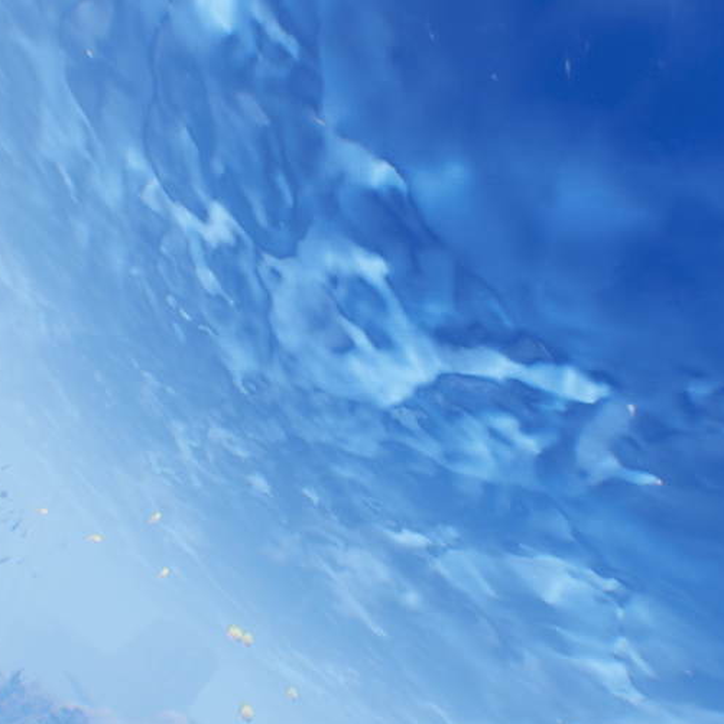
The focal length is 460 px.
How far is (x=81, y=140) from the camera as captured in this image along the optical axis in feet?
43.6

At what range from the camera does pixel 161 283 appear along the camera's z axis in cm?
1538

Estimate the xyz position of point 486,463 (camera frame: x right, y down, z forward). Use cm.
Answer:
(314, 258, 1231)

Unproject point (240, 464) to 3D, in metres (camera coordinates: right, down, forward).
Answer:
(-5.36, 4.45, 19.94)

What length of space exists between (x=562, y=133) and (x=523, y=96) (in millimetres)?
848

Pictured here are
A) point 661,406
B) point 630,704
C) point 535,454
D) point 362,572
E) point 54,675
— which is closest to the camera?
point 661,406

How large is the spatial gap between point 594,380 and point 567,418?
3.87 feet

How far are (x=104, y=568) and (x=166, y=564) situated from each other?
27.9 metres

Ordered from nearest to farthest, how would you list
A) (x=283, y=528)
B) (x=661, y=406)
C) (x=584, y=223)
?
(x=584, y=223)
(x=661, y=406)
(x=283, y=528)

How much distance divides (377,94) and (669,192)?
5.03m

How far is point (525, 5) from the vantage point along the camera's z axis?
670 centimetres

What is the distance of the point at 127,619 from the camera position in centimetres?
7342

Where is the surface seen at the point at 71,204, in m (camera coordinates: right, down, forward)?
(-10.38, -5.63, 15.51)

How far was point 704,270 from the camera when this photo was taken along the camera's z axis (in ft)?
24.8

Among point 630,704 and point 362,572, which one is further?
point 362,572

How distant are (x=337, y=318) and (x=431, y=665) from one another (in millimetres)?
17304

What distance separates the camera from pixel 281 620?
29239mm

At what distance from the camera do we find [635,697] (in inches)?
576

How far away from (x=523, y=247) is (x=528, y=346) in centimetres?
212

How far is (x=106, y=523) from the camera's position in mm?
42147

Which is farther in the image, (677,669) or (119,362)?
(119,362)

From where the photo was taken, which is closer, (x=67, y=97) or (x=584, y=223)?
(x=584, y=223)

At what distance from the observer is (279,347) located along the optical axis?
1400 centimetres
